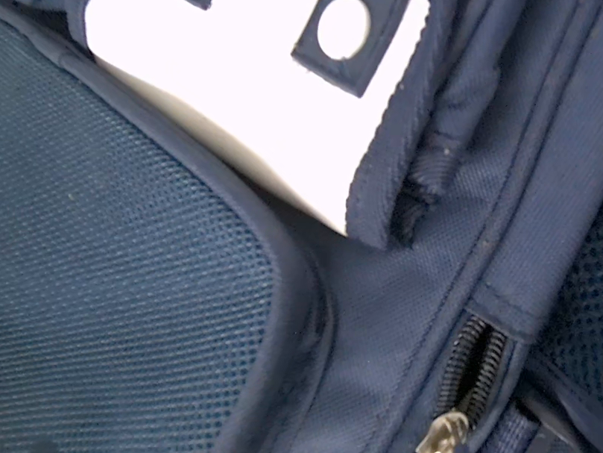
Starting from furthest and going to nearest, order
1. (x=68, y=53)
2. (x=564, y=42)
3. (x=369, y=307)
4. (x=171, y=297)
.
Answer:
(x=68, y=53) > (x=171, y=297) > (x=369, y=307) > (x=564, y=42)

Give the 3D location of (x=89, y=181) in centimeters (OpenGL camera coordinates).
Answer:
(-5.3, 1.0, -16.7)

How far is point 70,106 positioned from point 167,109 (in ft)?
0.115

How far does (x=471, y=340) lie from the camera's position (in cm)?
10.1

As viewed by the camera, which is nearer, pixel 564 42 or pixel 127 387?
pixel 564 42

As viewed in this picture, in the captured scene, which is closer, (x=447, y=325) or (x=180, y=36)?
(x=447, y=325)

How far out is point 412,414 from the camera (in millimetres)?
104

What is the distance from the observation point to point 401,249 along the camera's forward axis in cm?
11.2

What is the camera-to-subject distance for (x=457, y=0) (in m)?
0.103

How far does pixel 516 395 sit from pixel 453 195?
0.142 feet

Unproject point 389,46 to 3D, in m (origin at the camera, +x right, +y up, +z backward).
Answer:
(0.019, 0.036, -0.112)

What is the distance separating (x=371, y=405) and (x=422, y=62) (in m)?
0.069

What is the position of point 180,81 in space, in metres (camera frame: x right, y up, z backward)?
(-0.028, 0.035, -0.156)

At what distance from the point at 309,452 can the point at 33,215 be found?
0.356ft

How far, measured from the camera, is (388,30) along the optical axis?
0.111 metres

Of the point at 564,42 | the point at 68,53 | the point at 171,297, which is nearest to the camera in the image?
the point at 564,42

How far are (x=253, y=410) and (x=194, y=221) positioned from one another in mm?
47

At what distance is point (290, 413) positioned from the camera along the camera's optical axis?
4.69 inches

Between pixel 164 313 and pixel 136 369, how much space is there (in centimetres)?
1.4

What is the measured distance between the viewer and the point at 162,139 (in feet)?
0.499

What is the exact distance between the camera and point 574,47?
0.092 m

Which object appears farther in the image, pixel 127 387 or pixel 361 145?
pixel 127 387

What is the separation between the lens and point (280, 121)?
131mm
